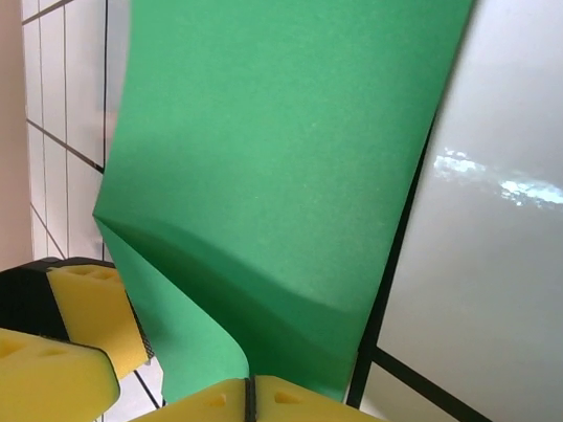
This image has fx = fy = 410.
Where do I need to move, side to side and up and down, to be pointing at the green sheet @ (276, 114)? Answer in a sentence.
Go 0.007 metres to the right and 0.056 metres up.
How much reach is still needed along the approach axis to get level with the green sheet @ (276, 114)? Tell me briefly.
0.042 metres from the fingertips.
